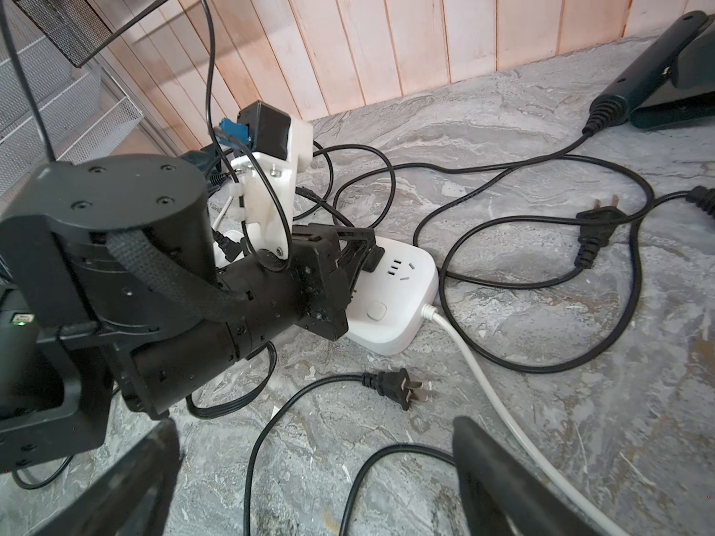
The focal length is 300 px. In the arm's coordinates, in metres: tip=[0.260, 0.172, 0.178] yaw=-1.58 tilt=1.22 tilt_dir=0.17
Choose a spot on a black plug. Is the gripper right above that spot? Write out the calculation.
Black plug: pixel (393, 386)
Going straight down, the gripper lands at: (425, 496)
Offset right in the picture ≈ -0.006 m
Offset up in the picture ≈ 0.062 m
Picture right, in the arm's axes = (cos(yaw), sin(yaw)) = (cos(-1.58), sin(-1.58)) = (-0.009, -1.000)
Picture up, in the arm's axes = (-sin(yaw), cos(yaw)) = (1.000, -0.009)
Move = offset right × picture right + offset up × picture up = -0.006 × (-0.009, -1.000) + 0.062 × (1.000, -0.009) = (0.062, 0.005) m
Goal = tip + move = (0.260, 0.172) + (0.062, 0.005) = (0.322, 0.177) m
Length of the move = √(0.062² + 0.005²) = 0.062 m
Lined up (within 0.02 m)? 0.062 ≥ 0.02, so no
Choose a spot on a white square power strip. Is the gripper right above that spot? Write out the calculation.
White square power strip: pixel (393, 291)
Going straight down, the gripper lands at: (425, 496)
Offset right in the picture ≈ 0.010 m, after correcting for the viewing angle (in raw pixels, the point is left of the landing spot)
Offset up in the picture ≈ 0.136 m
Picture right, in the arm's axes = (cos(yaw), sin(yaw)) = (cos(-1.58), sin(-1.58)) = (-0.009, -1.000)
Picture up, in the arm's axes = (-sin(yaw), cos(yaw)) = (1.000, -0.009)
Move = offset right × picture right + offset up × picture up = 0.010 × (-0.009, -1.000) + 0.136 × (1.000, -0.009) = (0.136, -0.011) m
Goal = tip + move = (0.260, 0.172) + (0.136, -0.011) = (0.396, 0.161) m
Length of the move = √(0.136² + (-0.011)²) = 0.136 m
Lined up (within 0.02 m)? 0.136 ≥ 0.02, so no
